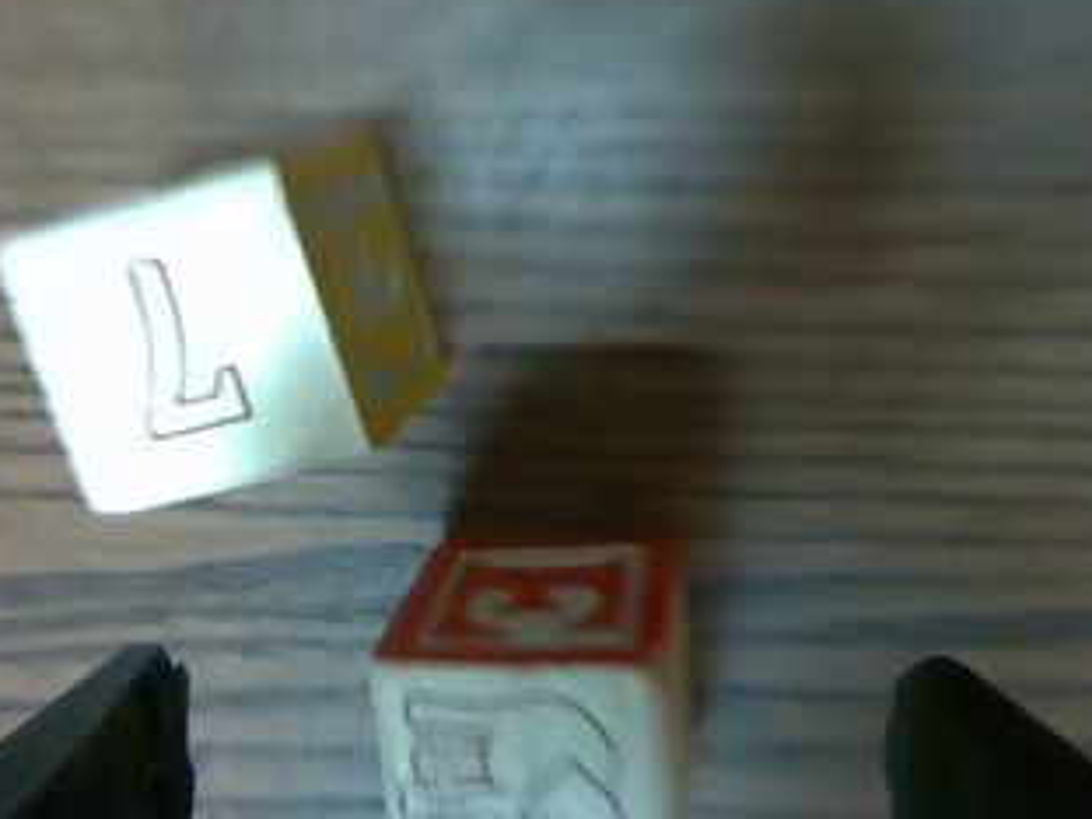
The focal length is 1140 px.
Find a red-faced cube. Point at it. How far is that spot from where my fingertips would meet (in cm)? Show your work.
Where the fingertips would meet: at (564, 713), depth ≈ 9.5 cm
Red-faced cube: at (533, 638), depth ≈ 11.5 cm
Ahead = object depth - fingertip depth = 11.5 - 9.5 = 2.0 cm
Right of the fingertips ≈ -0.3 cm
Down from the fingertips ≈ 0.0 cm
Distance = sqrt(ahead^2 + right^2 + down^2) = sqrt(2.0^2 + (-0.3)^2 + 0.0^2) = 2.0 cm
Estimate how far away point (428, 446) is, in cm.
13.8
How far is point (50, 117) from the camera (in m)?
0.137
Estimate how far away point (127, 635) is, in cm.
15.1
